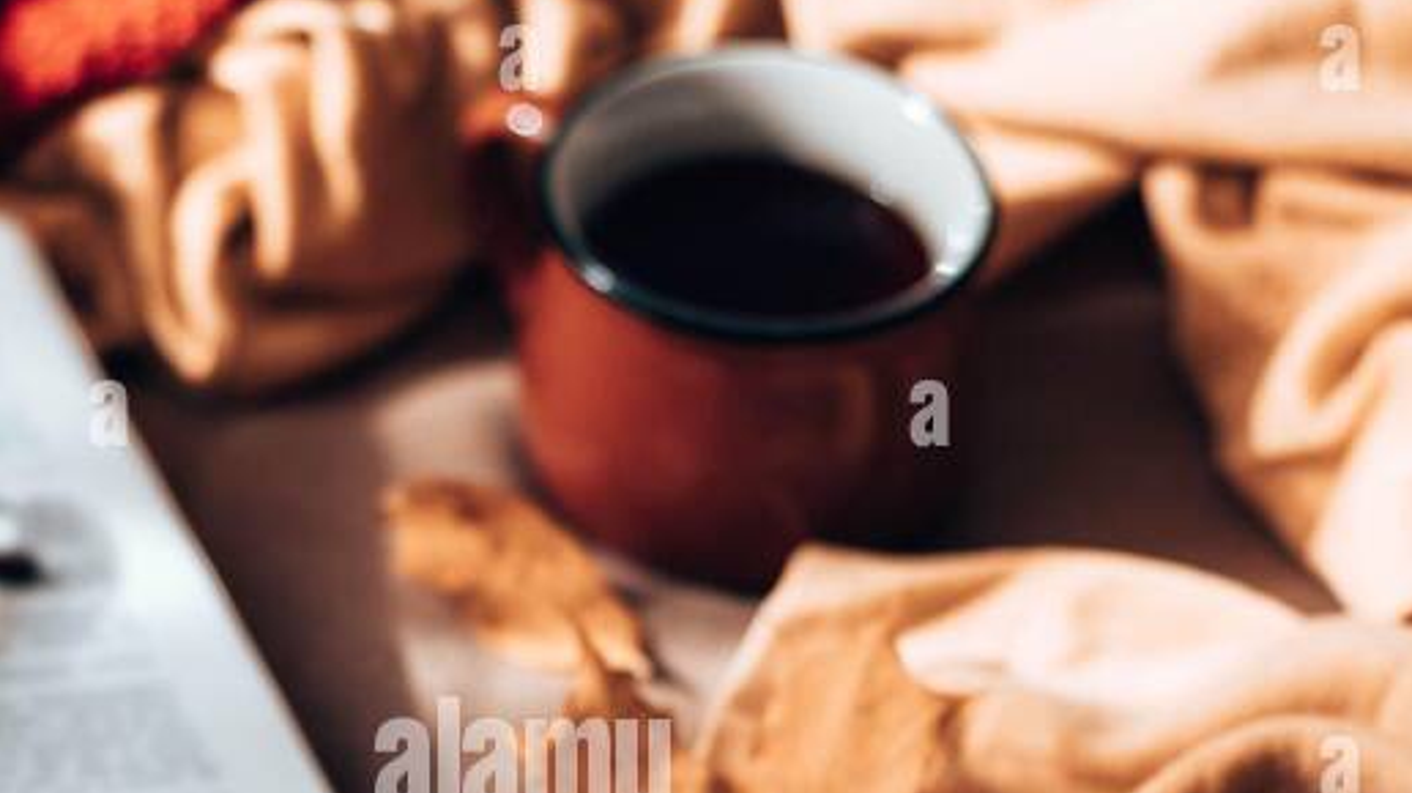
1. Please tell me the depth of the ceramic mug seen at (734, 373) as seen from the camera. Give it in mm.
801 mm
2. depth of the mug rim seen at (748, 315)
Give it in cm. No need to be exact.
82 cm
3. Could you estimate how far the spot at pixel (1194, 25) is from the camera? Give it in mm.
870 mm
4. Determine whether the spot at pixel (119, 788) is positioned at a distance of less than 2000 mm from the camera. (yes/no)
yes
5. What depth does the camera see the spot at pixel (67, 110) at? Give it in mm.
901 mm
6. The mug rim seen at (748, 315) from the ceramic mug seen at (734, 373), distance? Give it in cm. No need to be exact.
2 cm
